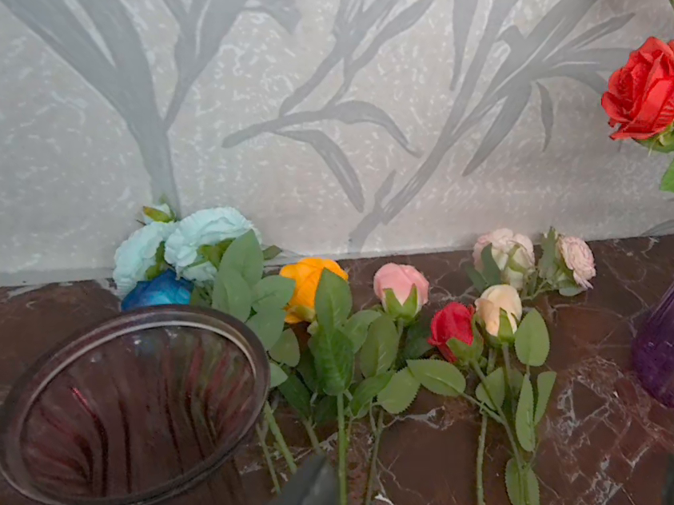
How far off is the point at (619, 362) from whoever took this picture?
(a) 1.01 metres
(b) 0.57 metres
b
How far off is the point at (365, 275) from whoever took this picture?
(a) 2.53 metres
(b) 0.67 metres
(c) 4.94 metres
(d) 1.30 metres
b
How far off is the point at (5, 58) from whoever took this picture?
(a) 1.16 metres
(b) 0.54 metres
b
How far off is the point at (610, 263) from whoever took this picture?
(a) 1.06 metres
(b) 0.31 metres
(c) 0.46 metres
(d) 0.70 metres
d
